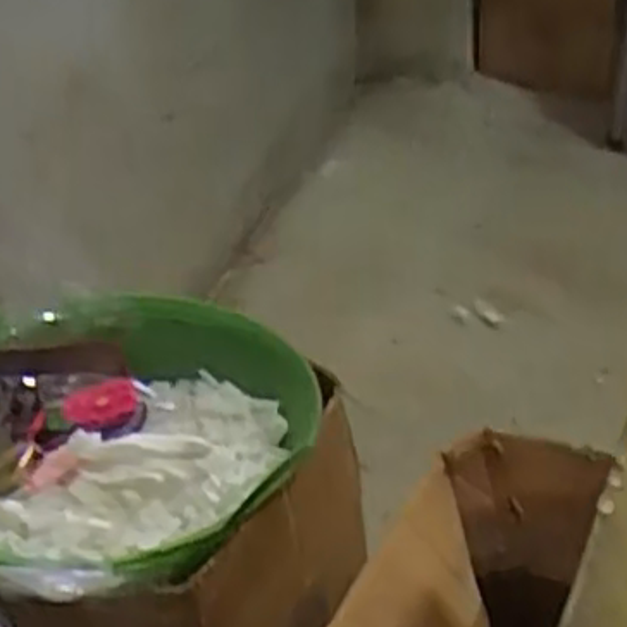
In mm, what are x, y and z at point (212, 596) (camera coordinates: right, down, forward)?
(-83, 233, 874)

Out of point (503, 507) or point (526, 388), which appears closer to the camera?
point (503, 507)

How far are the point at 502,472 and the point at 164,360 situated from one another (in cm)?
38.1

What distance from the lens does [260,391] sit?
110.6 centimetres

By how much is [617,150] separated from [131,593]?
1.354 metres

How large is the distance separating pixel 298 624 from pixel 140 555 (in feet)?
0.578

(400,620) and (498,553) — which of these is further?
(498,553)

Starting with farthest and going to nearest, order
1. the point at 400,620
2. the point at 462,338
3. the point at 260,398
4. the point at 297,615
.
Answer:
the point at 462,338, the point at 260,398, the point at 297,615, the point at 400,620

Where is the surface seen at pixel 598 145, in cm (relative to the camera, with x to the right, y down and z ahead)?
(53.5, -31.3, 204.0)

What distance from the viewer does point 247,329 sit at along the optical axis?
109.0 cm

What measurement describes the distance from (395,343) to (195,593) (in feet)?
2.616

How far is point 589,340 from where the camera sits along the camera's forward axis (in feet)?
5.417

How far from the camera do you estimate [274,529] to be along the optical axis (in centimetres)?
91.3

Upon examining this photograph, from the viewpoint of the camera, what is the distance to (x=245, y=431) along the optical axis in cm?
104.3

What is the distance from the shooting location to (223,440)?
1034mm

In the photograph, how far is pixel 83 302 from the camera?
3.764 ft

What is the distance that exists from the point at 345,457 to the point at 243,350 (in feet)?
0.617

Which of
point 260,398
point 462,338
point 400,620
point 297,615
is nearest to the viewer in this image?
point 400,620

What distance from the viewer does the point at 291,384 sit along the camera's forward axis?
42.37 inches

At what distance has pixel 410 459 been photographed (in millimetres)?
1412

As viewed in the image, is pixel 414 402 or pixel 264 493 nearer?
pixel 264 493

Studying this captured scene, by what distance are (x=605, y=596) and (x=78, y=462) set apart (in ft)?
2.360

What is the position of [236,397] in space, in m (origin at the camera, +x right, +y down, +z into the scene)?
(-0.079, 0.086, 1.109)
